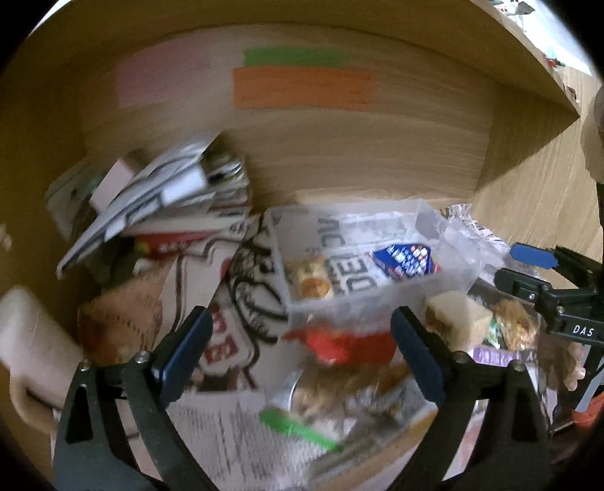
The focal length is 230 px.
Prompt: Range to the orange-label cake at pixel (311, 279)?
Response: Roughly 0.267 m from the viewpoint.

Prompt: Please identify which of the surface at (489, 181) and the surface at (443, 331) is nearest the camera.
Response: The surface at (443, 331), by the look of it.

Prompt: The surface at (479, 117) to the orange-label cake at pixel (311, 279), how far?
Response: 0.468 m or so.

